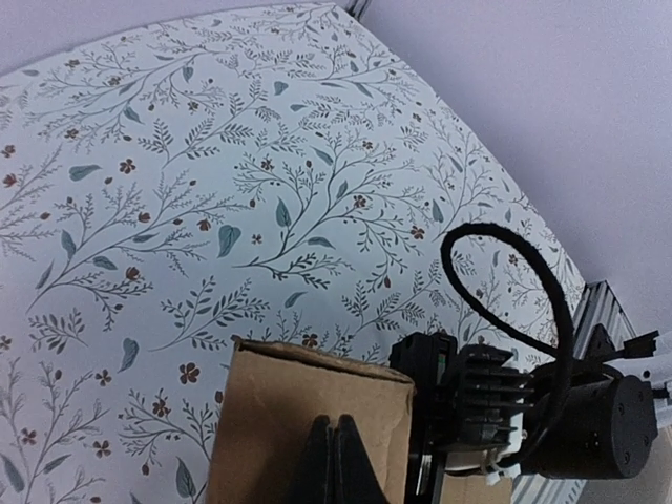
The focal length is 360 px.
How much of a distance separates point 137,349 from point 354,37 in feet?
1.879

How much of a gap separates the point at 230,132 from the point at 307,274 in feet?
0.574

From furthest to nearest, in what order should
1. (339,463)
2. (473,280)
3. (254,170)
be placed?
(473,280)
(254,170)
(339,463)

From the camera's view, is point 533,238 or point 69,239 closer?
point 69,239

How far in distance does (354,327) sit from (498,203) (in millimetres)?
314

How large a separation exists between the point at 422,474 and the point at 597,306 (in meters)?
0.544

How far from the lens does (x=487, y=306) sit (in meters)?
0.393

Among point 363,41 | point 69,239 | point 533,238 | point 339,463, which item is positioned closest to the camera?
point 339,463

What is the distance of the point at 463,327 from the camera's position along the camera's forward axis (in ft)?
1.202

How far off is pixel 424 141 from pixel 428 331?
0.273 metres

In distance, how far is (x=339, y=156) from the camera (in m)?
0.404

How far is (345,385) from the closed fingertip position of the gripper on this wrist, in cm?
1.6

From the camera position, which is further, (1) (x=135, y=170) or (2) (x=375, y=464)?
(1) (x=135, y=170)

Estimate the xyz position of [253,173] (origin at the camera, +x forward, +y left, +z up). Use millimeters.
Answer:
(350, 80, 74)

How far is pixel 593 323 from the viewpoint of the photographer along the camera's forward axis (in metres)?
0.477

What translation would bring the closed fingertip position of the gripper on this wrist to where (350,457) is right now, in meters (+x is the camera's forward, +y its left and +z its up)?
(-0.022, -0.004, 0.006)

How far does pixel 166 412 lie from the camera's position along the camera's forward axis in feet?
0.751

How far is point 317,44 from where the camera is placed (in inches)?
19.59

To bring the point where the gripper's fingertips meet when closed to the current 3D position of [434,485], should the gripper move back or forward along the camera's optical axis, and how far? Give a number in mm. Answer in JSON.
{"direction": "forward", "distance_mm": 55}

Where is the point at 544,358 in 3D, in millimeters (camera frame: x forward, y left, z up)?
(393, -273, -144)

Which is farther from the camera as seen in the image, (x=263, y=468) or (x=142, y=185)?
(x=142, y=185)

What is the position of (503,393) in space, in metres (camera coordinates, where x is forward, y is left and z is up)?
(0.101, -0.055, -0.047)

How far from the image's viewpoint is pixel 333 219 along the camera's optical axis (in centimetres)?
36.1

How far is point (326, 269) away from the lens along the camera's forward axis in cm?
33.4

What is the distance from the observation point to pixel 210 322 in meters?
0.273

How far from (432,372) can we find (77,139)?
37.5 cm

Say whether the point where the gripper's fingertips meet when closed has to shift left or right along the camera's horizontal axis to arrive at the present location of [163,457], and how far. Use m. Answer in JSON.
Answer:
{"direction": "left", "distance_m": 0.125}
